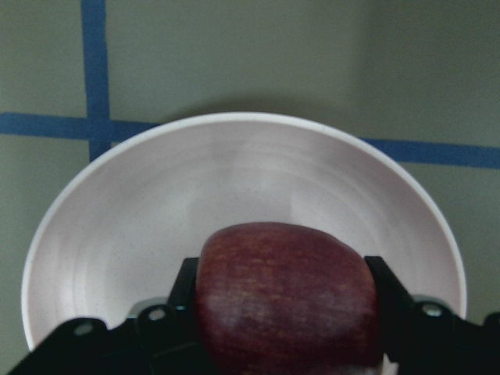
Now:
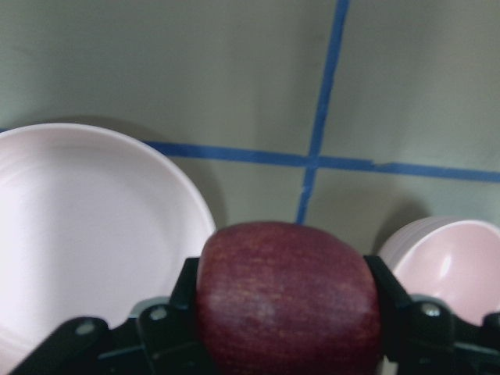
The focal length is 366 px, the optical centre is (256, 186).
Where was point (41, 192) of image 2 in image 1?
[193, 217]
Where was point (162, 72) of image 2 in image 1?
[385, 20]
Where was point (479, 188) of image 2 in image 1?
out of view
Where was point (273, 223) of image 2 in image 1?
moved
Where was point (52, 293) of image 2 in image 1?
hidden
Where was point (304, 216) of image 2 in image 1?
out of view
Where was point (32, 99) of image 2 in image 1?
[184, 77]
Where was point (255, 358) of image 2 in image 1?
moved
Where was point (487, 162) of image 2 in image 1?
out of view
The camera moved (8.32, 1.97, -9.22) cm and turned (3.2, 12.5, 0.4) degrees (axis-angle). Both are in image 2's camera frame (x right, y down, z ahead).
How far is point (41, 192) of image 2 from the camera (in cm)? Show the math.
Same point in image 1: (193, 217)
Lens distortion: small
Without the rotation = (193, 217) rotated by (-3.2, -12.5, -0.4) degrees = (106, 241)
Parallax in x = 106 − 41 = 65 px
Pixels from centre = 106 − 256 = -150 px
Depth = (focal length × move right − pixels from centre × move ahead) ÷ parallax = (366 × 8.32 − (-150) × (-9.22)) ÷ 65 = (3045.12 − 1383) ÷ 65 = 1662.12 ÷ 65 = 25.6 cm
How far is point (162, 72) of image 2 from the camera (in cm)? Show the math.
Same point in image 1: (385, 20)
Lens distortion: small
Without the rotation = (385, 20) rotated by (-3.2, -12.5, -0.4) degrees = (298, 51)
Parallax in x = 298 − 162 = 136 px
Pixels from centre = 298 − 256 = 42 px
Depth = (focal length × move right − pixels from centre × move ahead) ÷ parallax = (366 × 8.32 − 42 × (-9.22)) ÷ 136 = (3045.12 − (-387.24)) ÷ 136 = 3432.36 ÷ 136 = 25.2 cm
